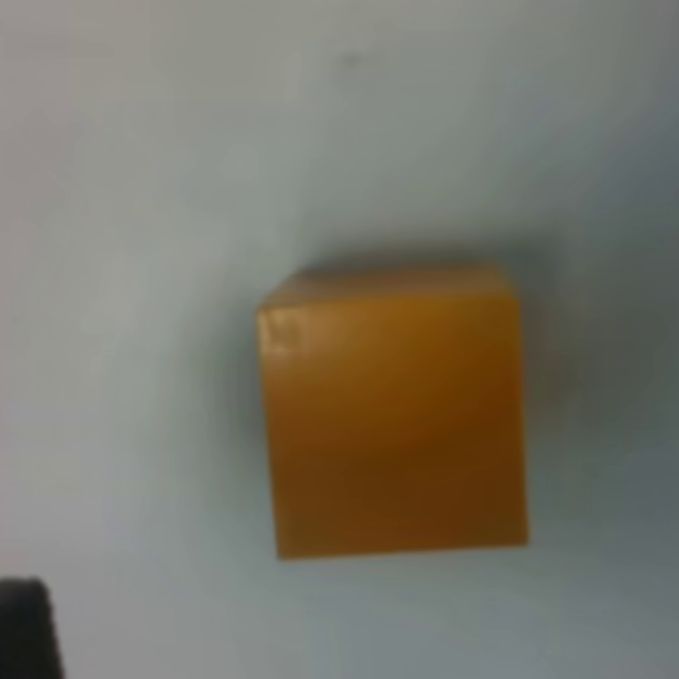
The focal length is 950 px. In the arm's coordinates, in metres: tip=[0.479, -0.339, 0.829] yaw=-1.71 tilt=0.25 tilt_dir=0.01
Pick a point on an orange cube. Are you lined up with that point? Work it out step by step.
Orange cube: pixel (394, 411)
Where the gripper would land: (422, 545)
Error right in the image ~ -0.004 m
Error up in the image ~ 0.022 m
Image right, in the arm's axes = (cos(yaw), sin(yaw)) = (cos(-1.71), sin(-1.71)) = (-0.139, -0.990)
Image up, in the arm's axes = (-sin(yaw), cos(yaw)) = (0.990, -0.139)
Move = error right * image right + error up * image up = -0.004 * (-0.139, -0.990) + 0.022 * (0.990, -0.139) = (0.022, 0.001) m
Target = tip + move = (0.479, -0.339) + (0.022, 0.001) = (0.501, -0.338) m
Length of the move = sqrt(0.022**2 + 0.001**2) = 0.022 m
Lined up (within 0.02 m)? 0.022 >= 0.02, so no
